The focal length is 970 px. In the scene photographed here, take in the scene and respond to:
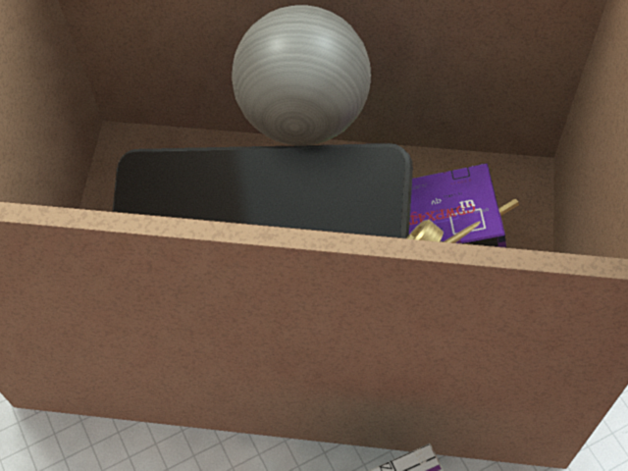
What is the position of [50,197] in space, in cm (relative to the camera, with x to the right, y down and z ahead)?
(-14.7, -2.1, 54.2)

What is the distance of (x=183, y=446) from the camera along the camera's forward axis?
0.524m

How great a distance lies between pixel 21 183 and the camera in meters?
0.498

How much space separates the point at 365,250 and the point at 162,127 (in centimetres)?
32.2

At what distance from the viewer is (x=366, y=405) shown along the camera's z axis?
462mm

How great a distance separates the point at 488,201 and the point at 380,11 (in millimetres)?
113

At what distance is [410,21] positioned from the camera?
50.8 cm

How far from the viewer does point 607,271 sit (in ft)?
1.056

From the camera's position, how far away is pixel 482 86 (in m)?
0.548

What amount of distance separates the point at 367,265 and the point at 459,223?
164 mm

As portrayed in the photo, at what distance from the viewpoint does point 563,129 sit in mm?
573

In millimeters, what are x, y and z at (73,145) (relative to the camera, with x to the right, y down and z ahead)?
(-142, -53, 571)

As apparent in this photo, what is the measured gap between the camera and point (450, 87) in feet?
1.812

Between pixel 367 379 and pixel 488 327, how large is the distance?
0.268 feet

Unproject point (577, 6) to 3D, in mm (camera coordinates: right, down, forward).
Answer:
(130, -113, 484)

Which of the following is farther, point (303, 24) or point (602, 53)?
point (602, 53)

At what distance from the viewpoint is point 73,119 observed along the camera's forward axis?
1.861ft

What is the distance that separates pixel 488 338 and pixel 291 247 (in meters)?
0.094

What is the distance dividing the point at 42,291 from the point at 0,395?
0.587 feet
